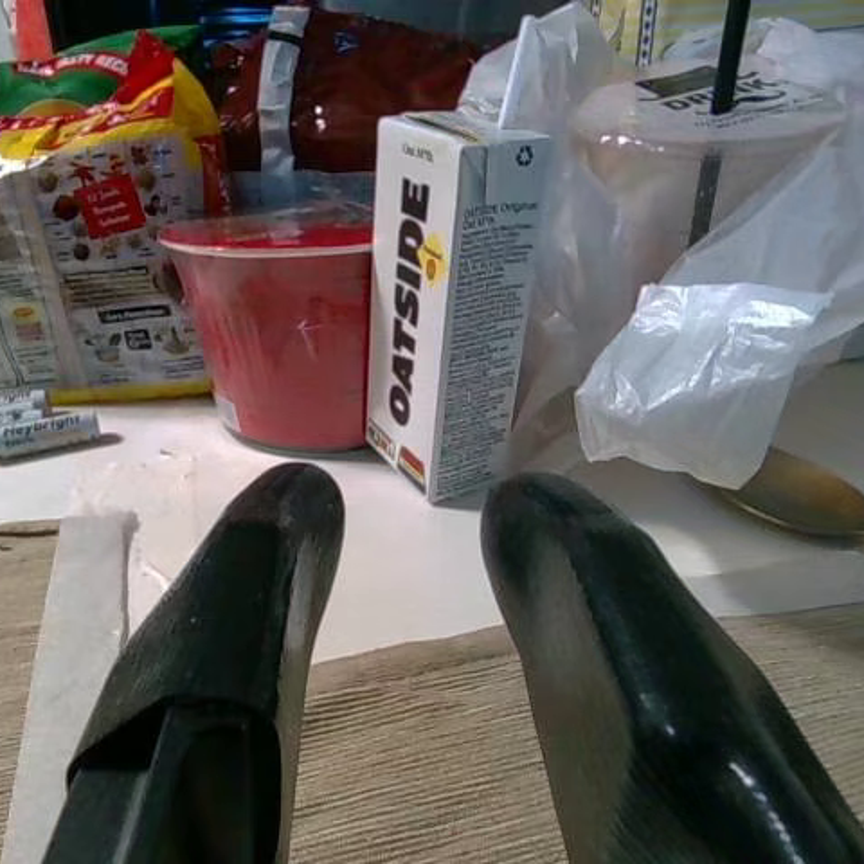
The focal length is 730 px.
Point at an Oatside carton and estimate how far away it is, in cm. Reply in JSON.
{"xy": [450, 297], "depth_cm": 21.1}
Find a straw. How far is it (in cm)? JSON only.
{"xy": [729, 67], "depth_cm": 20.4}
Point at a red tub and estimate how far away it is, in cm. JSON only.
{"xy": [283, 326], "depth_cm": 26.0}
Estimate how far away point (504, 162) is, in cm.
19.6
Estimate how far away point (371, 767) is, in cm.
14.9
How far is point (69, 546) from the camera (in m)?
0.23
